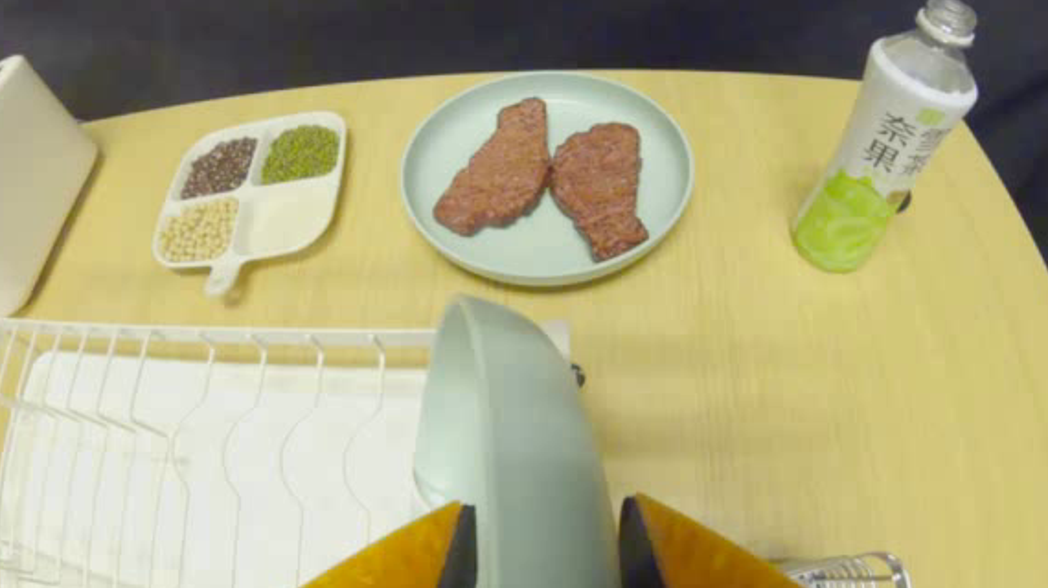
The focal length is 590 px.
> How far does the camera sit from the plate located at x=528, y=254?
Its depth is about 39.4cm.
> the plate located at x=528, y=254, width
I'd put it at 21.1cm.
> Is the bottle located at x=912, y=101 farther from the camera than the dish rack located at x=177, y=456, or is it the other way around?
Looks like the dish rack.
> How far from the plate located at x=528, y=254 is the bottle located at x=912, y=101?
Best guess: 26.0cm.
